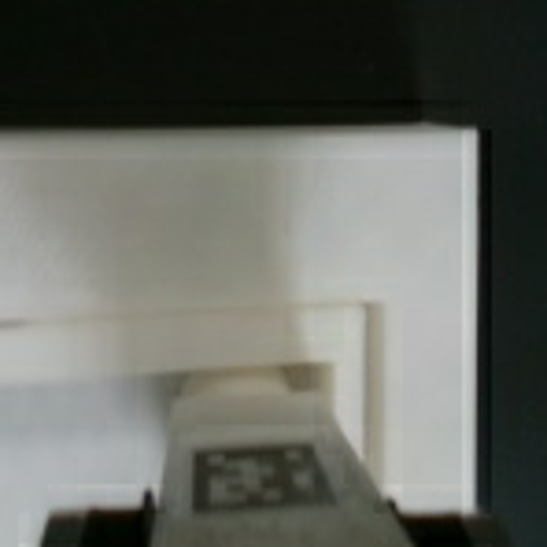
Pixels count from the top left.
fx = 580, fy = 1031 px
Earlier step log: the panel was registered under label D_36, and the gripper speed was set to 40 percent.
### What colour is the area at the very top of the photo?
Black or very dark

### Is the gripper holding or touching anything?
The tip of the gripper reaches the recessed part of a white panel-like object and may be touching it, but no held object is clearly visible.

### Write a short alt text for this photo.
A blurry wrist-camera view of a gripper with a square coded marker reaching over a white framed surface against a dark background.

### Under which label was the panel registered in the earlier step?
The panel was registered under label D_36.

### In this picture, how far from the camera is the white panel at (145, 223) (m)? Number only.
0.115

